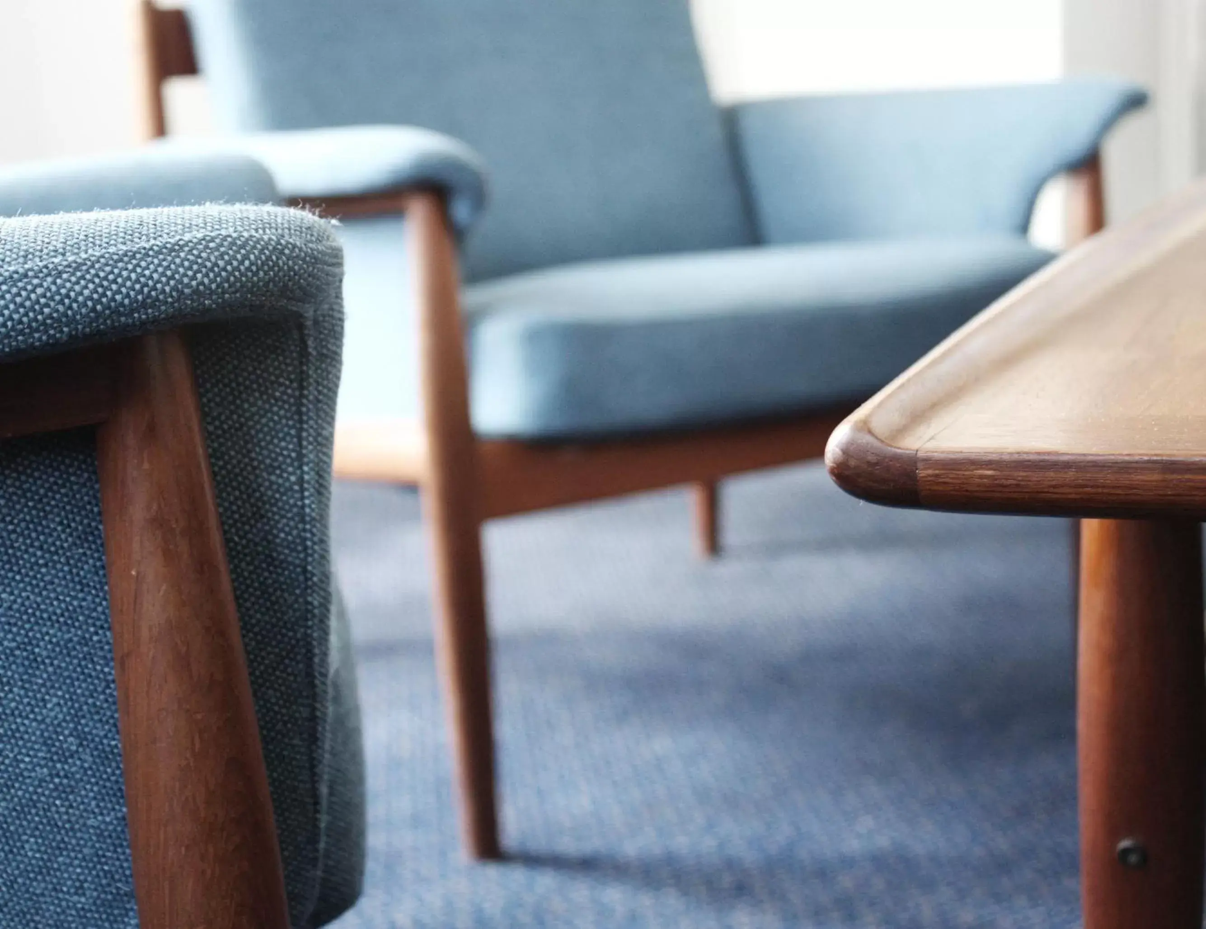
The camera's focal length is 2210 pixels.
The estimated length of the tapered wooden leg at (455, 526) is 0.52 m.
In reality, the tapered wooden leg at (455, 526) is 0.04 m wide.
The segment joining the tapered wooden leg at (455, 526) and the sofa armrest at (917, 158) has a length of 0.70 m.
